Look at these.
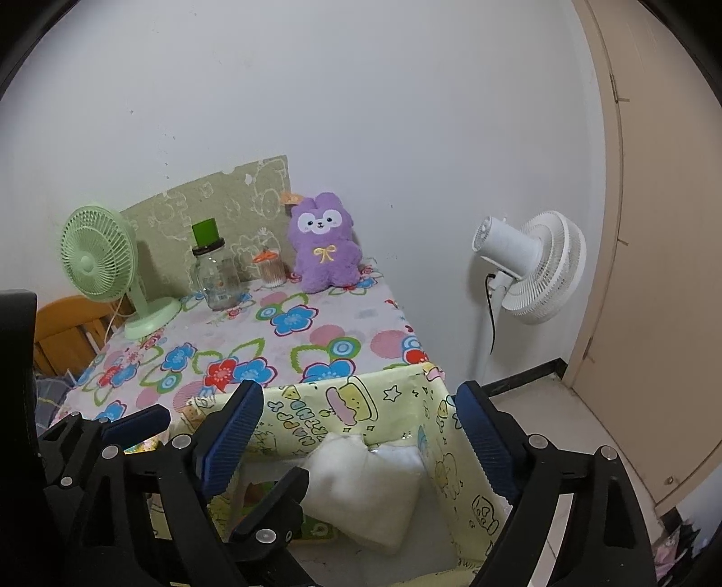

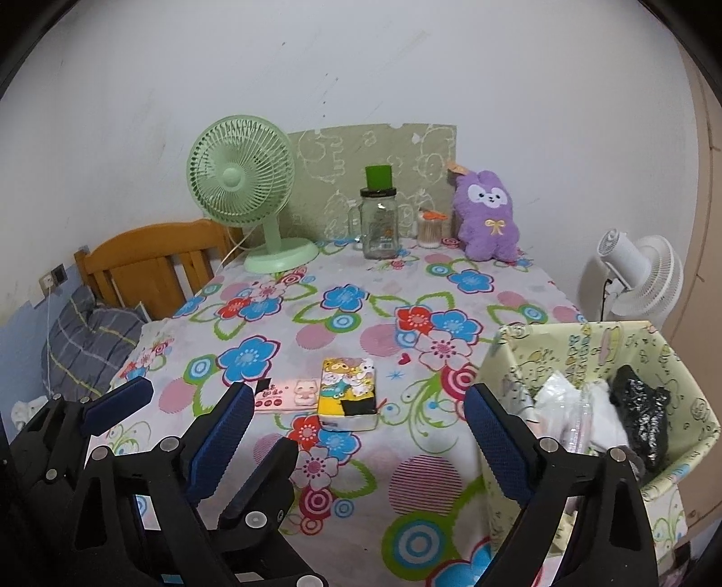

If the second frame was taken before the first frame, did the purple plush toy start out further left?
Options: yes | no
no
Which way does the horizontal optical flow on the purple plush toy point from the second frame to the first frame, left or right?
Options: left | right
left
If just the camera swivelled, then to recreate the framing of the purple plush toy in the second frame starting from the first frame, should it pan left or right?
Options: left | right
left
